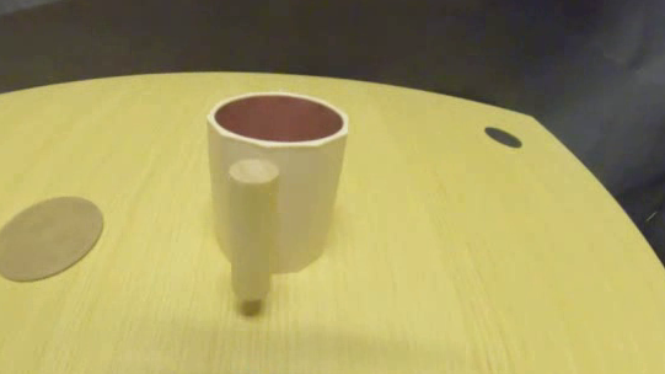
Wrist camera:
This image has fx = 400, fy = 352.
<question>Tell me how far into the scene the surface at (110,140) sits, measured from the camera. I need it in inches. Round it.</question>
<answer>About 14 inches.</answer>
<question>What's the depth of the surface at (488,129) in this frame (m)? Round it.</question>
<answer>About 0.53 metres.</answer>
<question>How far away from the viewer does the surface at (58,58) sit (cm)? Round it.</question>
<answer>About 49 centimetres.</answer>
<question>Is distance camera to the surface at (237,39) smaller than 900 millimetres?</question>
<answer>Yes.</answer>
